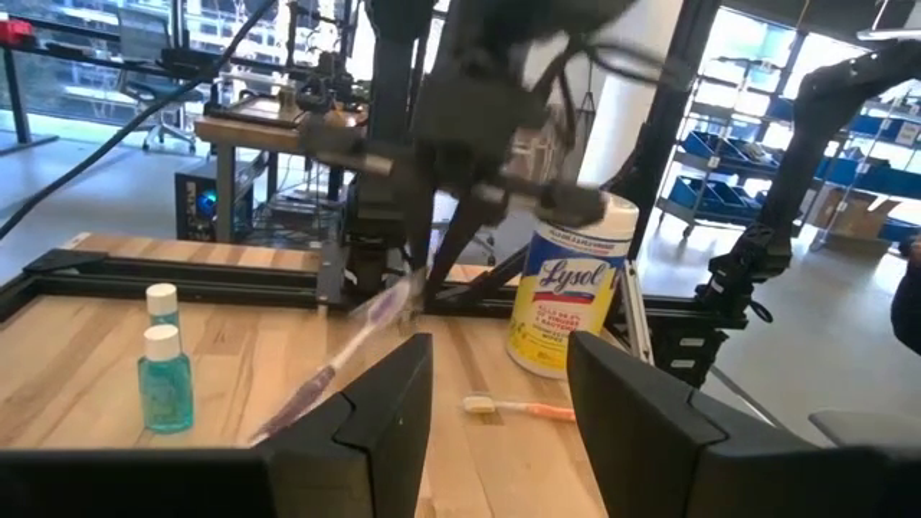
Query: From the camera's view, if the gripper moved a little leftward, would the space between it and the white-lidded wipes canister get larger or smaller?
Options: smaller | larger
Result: larger
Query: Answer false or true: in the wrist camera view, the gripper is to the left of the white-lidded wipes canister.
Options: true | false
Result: true
